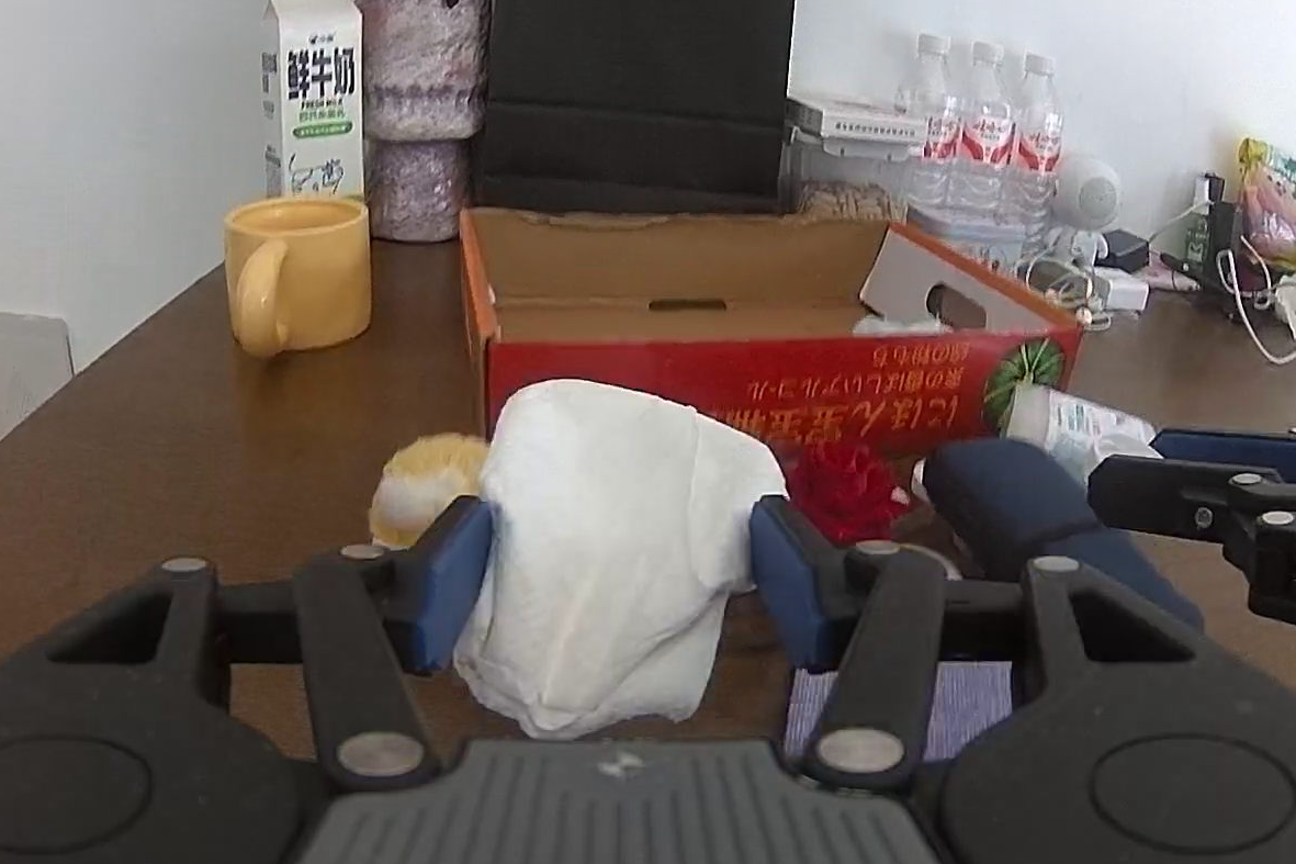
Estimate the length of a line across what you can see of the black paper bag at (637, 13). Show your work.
Real size ≈ 25.0 cm
Edges: (495, 2), (792, 27)
Size in the image = √((792 - 495)² + (27 - 2)²) = 298 px
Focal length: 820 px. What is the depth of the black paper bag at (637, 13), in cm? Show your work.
Distance from the camera = focal length × real size / size in the image = 820 × 25.0 / 298 = 68.8 cm
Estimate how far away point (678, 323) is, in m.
0.569
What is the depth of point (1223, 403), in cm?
49.3
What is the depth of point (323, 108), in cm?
61.9
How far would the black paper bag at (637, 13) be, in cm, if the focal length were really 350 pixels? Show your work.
Distance from the camera = focal length × real size / size in the image = 350 × 25.0 / 298 = 29.4 cm
